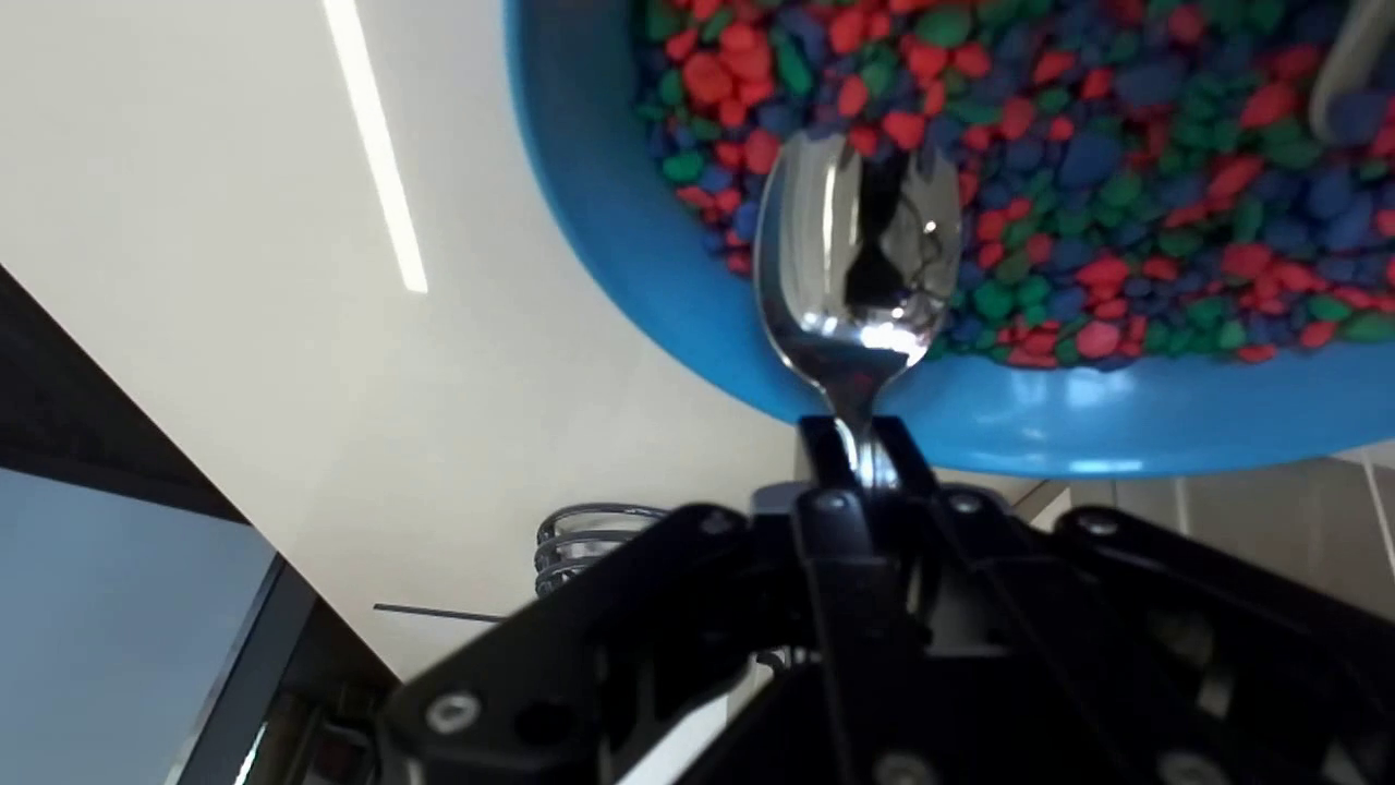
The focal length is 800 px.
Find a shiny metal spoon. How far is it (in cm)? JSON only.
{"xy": [859, 219], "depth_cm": 15.3}
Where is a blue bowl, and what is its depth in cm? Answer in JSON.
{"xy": [1189, 415], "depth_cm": 17.7}
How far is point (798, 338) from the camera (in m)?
0.162
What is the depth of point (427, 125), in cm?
22.2
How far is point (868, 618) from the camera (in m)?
0.092
